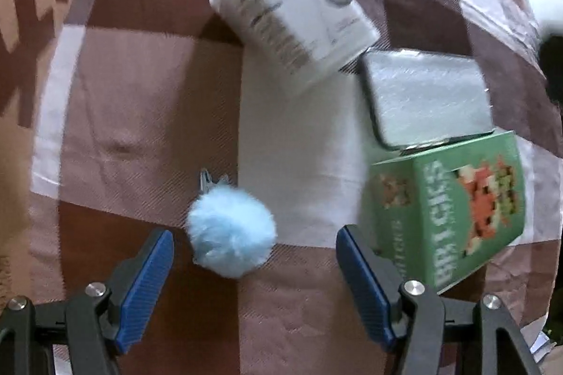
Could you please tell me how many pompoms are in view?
Just one
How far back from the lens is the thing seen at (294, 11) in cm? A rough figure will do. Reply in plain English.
Approximately 13 centimetres.
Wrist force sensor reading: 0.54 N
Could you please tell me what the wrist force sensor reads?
The wrist force sensor reads 0.54 N.
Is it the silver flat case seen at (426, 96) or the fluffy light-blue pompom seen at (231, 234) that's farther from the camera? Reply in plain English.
That's the silver flat case.
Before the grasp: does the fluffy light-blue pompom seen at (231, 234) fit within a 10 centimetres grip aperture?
Yes.
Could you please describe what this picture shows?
A gripper with blue-padded fingers is over a brown and white checked cloth holding a fluffy light-blue pompom, a flat silver case, a green box and a white container with printed text.
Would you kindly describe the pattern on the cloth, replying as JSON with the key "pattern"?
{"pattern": "checked"}
